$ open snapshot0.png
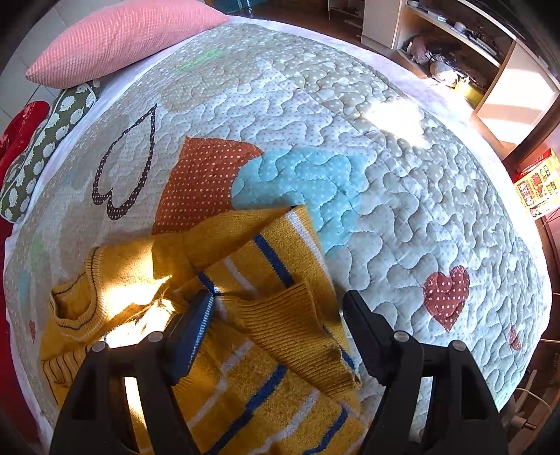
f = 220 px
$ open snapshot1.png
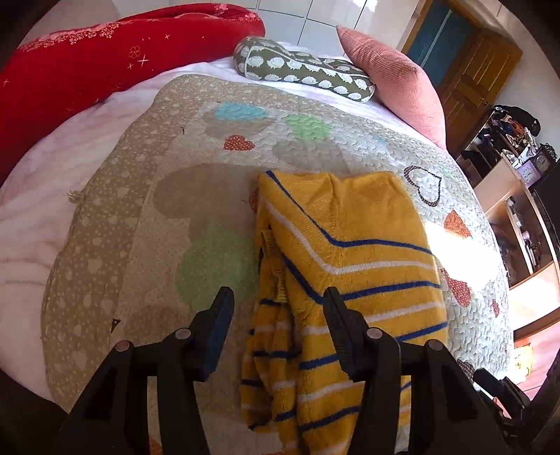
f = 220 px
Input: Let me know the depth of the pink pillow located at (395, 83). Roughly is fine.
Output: 38cm
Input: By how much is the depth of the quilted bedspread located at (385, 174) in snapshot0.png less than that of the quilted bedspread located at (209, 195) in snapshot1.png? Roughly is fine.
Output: 10cm
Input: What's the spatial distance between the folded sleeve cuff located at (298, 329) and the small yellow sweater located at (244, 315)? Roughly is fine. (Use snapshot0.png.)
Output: 3cm
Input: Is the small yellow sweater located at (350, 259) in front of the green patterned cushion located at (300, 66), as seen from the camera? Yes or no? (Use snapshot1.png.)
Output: Yes
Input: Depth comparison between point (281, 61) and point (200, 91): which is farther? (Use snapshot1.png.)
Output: Point (281, 61)
